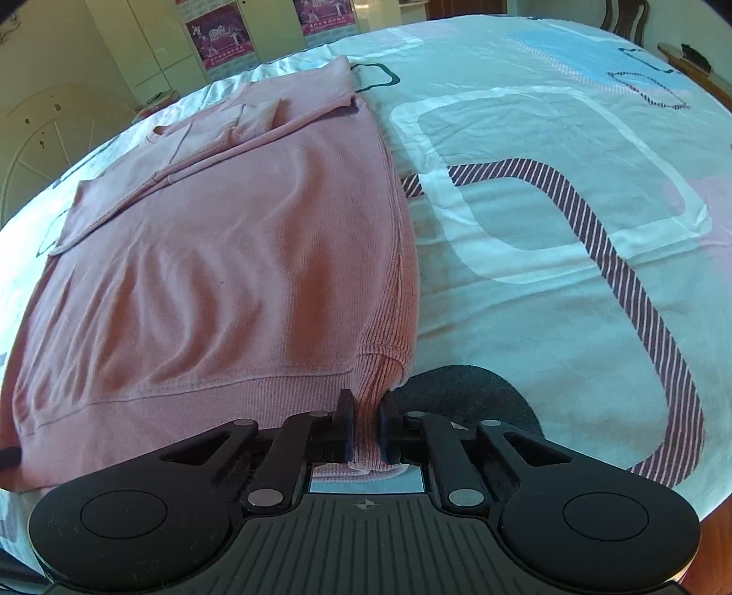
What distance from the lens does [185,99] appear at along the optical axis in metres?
0.54

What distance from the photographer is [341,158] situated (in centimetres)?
26.7

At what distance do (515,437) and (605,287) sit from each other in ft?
0.48

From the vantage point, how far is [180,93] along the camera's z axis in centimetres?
189.8

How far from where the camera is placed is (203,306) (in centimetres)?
21.2

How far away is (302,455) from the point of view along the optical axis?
7.2cm

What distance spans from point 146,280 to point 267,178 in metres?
0.14

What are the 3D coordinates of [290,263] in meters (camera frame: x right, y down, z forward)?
(-0.048, -0.034, 0.214)

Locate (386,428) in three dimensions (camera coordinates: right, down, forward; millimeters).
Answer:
(6, 33, 99)

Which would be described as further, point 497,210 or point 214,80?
point 214,80

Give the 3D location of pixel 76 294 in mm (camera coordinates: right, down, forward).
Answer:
(-311, -24, 268)

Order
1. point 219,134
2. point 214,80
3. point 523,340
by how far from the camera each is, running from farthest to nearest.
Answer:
point 214,80
point 219,134
point 523,340

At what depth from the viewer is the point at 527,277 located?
18.2 centimetres

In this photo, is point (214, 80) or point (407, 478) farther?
point (214, 80)

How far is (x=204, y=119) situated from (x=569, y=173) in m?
0.46

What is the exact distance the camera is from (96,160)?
0.53 meters

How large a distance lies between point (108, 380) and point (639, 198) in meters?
0.43

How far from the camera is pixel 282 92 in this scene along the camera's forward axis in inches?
15.34

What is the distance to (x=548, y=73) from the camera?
313 mm

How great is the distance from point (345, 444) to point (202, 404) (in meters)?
0.12

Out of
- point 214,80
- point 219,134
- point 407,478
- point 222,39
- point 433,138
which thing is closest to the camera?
point 407,478

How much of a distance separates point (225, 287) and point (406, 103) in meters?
0.27

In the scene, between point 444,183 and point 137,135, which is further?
point 137,135
